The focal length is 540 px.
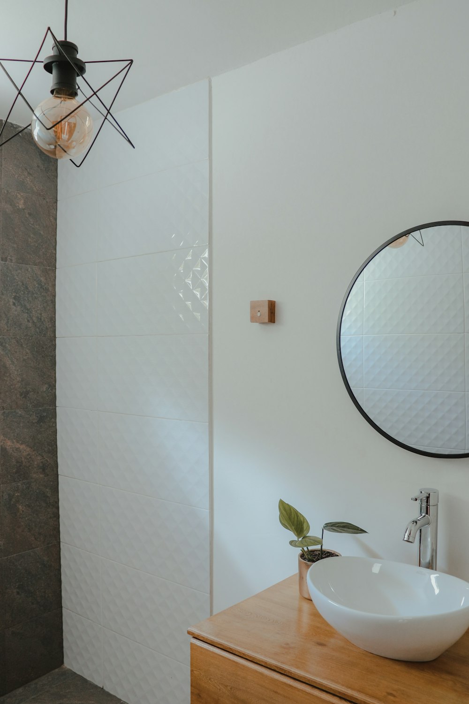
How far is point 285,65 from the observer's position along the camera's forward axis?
74.7 inches

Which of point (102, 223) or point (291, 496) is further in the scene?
point (102, 223)

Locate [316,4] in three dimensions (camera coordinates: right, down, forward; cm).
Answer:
(25, -107, 165)

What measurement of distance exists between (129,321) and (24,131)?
1.08 meters

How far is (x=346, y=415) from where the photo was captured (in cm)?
175

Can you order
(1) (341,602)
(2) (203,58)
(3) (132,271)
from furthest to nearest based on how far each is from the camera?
(3) (132,271)
(2) (203,58)
(1) (341,602)

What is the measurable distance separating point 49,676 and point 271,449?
5.51 ft

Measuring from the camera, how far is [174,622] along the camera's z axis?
7.13ft

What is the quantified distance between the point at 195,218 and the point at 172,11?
2.31 ft

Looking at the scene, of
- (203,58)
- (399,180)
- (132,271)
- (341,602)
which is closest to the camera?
(341,602)

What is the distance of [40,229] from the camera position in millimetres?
2596

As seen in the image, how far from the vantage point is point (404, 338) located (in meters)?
1.63

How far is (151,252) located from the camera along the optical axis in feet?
7.47

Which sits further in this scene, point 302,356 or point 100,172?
point 100,172

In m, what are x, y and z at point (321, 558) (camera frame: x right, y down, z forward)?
(0.26, 0.62, 1.62)

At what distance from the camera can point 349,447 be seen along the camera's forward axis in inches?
68.5

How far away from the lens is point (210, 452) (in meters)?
2.07

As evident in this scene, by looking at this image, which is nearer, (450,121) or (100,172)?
(450,121)

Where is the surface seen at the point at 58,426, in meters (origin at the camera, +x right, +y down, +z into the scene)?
(-0.86, 0.37, 2.64)

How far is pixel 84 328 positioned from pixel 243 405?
37.9 inches

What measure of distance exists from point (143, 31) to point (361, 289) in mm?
1120

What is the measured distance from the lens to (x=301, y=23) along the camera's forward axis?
5.74ft

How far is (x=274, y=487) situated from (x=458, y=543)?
63 cm
